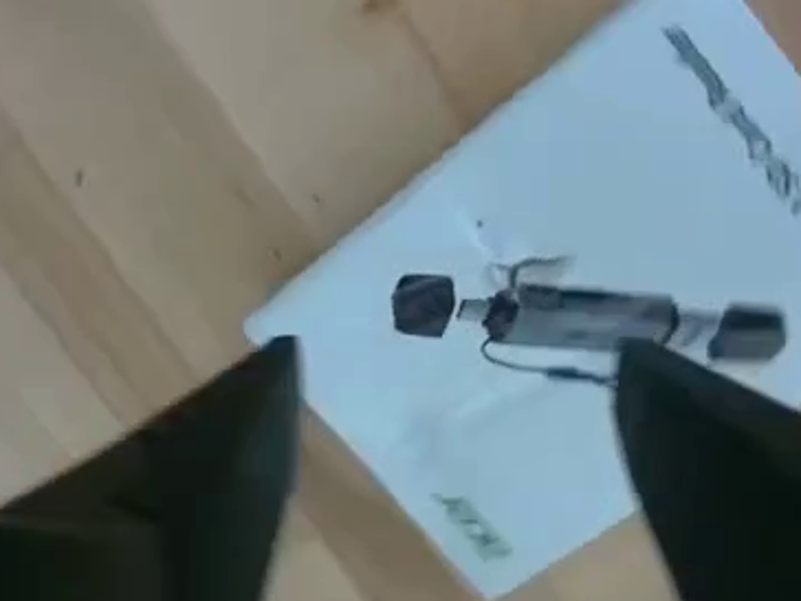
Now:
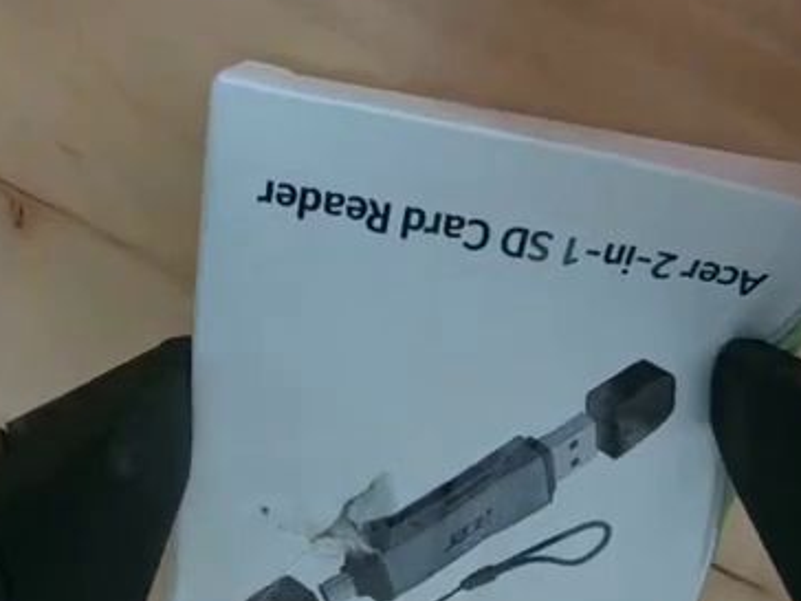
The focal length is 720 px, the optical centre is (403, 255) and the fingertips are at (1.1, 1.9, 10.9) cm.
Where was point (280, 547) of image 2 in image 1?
[468, 253]
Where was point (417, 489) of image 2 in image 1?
[581, 282]
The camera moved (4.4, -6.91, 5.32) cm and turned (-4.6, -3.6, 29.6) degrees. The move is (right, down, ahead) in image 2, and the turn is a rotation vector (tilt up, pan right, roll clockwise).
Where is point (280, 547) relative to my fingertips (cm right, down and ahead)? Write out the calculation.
In image 1: (468, 253)
Lens distortion: small
With the camera's turn undone = (468, 253) rotated by (4.6, 3.6, -29.6) degrees = (488, 154)
Shift in y = 154 − 547 = -393 px
Pixels from centre = 154 − 255 = -101 px
Depth = (focal length × move down − pixels from centre × move ahead) / shift = (720 × (-6.91) − (-101) × 5.32) / (-393) = (-4975.2 − (-537.32)) / (-393) = -4437.88 / (-393) = 11.3 cm
Right of the camera = (x − centre x) × depth / focal length = (280 − 403) × 11.3 / 720 = -1.9 cm
Down from the camera = (y − centre y) × depth / focal length = (547 − 255) × 11.3 / 720 = 4.6 cm
From the fingertips = (right, down, depth) − fingertips = (-1.9, 4.6, 11.3) − (1.1, 1.9, 10.9) = (-3.0, 2.7, 0.4) cm
Between the fingers? no
